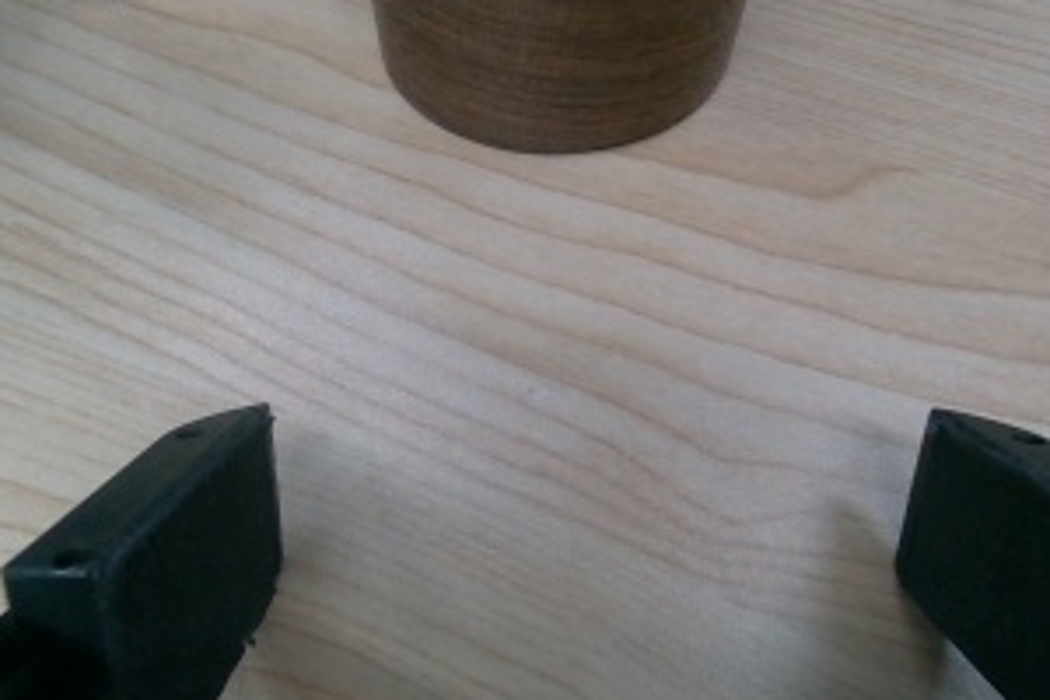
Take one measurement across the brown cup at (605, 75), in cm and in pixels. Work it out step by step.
Physical size ≈ 6.0 cm
Opposite edges: (390, 75), (722, 75)
Size in the image = 722 - 390 = 332 px
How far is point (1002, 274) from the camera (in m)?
0.124
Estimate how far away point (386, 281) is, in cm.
12.4
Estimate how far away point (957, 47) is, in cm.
15.0
